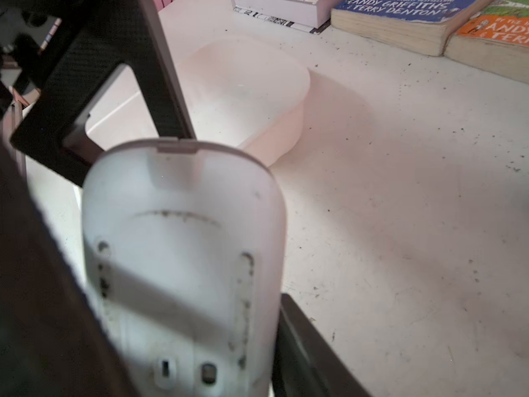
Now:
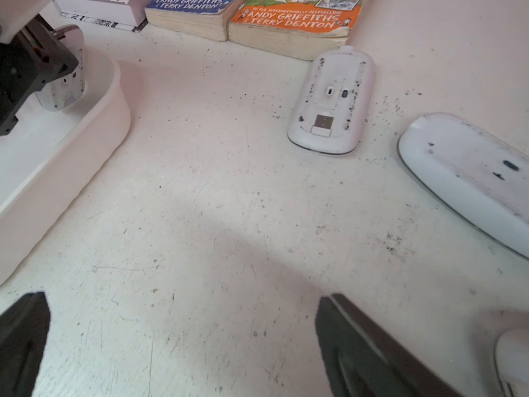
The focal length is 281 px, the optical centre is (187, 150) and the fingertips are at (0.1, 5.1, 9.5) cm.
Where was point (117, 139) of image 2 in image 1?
[286, 146]
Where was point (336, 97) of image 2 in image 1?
out of view
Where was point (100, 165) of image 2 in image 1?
[265, 169]
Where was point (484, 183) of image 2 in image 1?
out of view
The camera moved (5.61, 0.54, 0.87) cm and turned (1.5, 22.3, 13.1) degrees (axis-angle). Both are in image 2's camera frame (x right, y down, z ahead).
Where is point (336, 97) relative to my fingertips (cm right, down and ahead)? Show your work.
Match in image 1: out of view, so can't triangulate
Estimated depth: about 24.5 cm
Right of the camera: about 13.0 cm
Down from the camera: about -4.3 cm
From the fingertips = (right, down, depth) - fingertips = (13.0, -4.3, 24.5) - (0.1, 5.1, 9.5) = (12.9, -9.4, 15.0) cm
Would closing now pinch that exact spot? no
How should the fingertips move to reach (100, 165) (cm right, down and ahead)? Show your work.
Match in image 1: (265, 169)
Lens distortion: small
Without the rotation = (265, 169) rotated by (-1.5, -22.3, -13.1) degrees = (158, 170)
Disparity in x = 158 - 100 = 58 px
Pixels from centre = 158 - 187 = -29 px
Depth = (focal length * move right - pixels from centre * move ahead) / disparity = (281 * 5.61 - (-29) * 0.87) / 58 = (1576.41 - (-25.23)) / 58 = 1601.64 / 58 = 27.6 cm
Right of the camera = (x - centre x) * depth / focal length = (100 - 187) * 27.6 / 281 = -8.5 cm
Down from the camera = (y - centre y) * depth / focal length = (165 - 150) * 27.6 / 281 = 1.5 cm
From the fingertips = (right, down, depth) - fingertips = (-8.5, 1.5, 27.6) - (0.1, 5.1, 9.5) = (-8.6, -3.6, 18.1) cm
Would closing now pinch that exact spot? no
